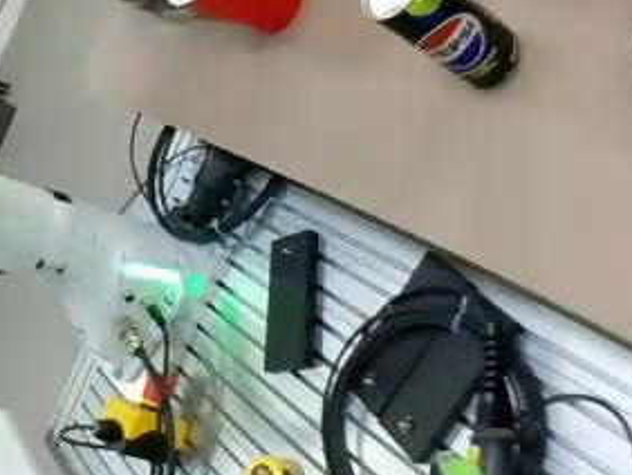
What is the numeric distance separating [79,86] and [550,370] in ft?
11.232

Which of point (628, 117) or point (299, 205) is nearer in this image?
point (628, 117)

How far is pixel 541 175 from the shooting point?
1.719ft

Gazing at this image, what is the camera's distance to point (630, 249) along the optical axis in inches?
17.98

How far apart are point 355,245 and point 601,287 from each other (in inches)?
16.31

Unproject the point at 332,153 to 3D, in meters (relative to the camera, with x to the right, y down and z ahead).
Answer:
(0.015, -0.072, 0.693)

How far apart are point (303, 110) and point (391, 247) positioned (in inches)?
6.72

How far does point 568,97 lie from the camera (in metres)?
0.524

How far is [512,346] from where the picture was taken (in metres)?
0.665

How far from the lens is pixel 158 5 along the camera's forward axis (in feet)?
3.382

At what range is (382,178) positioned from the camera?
2.093 ft

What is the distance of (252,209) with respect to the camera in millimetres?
981

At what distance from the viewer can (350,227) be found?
87.4 cm

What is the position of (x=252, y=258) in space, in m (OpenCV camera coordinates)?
(-0.077, 0.026, 0.978)

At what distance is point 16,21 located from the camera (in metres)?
4.549

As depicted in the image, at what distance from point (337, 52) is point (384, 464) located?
0.378 metres

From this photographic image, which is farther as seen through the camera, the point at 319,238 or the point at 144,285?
the point at 144,285

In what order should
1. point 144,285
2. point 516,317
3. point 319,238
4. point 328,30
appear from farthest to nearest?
point 144,285, point 319,238, point 328,30, point 516,317

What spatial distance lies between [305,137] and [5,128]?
13.320 ft

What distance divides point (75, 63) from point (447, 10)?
142.41 inches

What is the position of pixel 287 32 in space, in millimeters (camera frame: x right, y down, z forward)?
(-25, -206, 802)

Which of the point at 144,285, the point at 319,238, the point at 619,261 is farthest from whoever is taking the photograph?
the point at 144,285

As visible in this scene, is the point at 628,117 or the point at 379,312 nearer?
the point at 628,117
